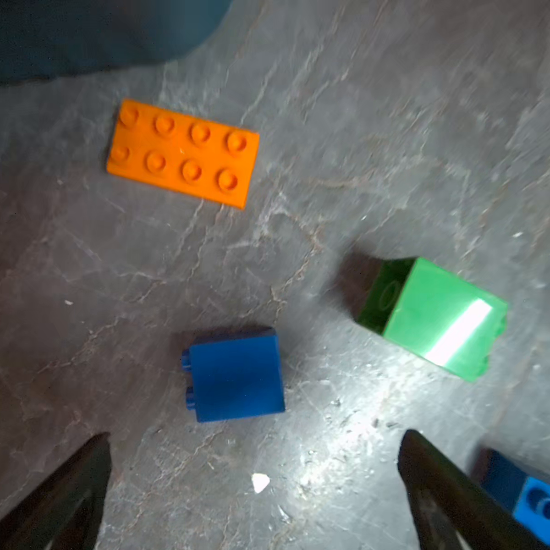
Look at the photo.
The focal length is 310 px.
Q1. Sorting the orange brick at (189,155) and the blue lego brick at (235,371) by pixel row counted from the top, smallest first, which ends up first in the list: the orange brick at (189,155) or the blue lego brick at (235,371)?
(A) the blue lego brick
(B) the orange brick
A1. (B)

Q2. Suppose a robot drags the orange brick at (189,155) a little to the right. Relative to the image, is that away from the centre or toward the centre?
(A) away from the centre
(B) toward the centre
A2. (B)

